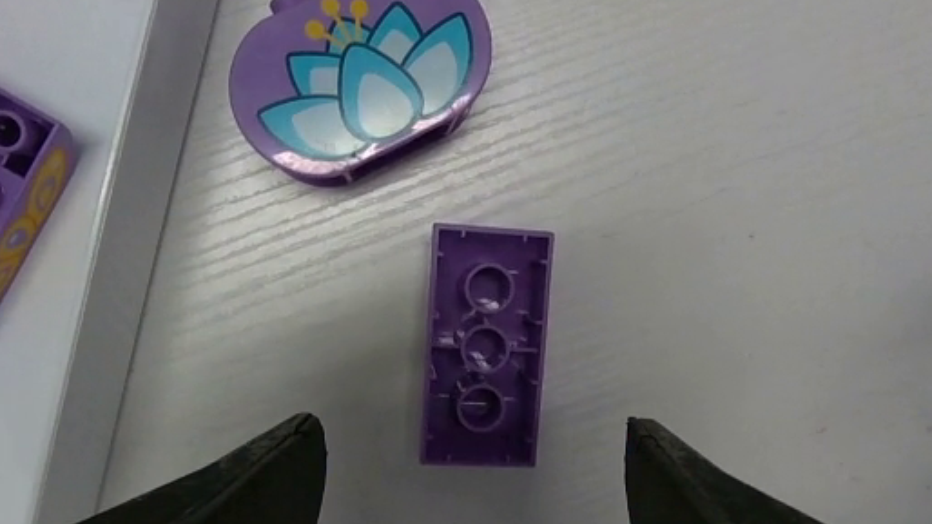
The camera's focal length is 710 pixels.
Prompt: Suppose the lens faces south horizontally: is the white tray located at 82,11 more to the west or east of the image centre?
(A) west
(B) east
Response: B

Prompt: When adding a border on one side to centre the white tray located at 82,11, which side gets the border, left or right?
(A) left
(B) right
Response: A

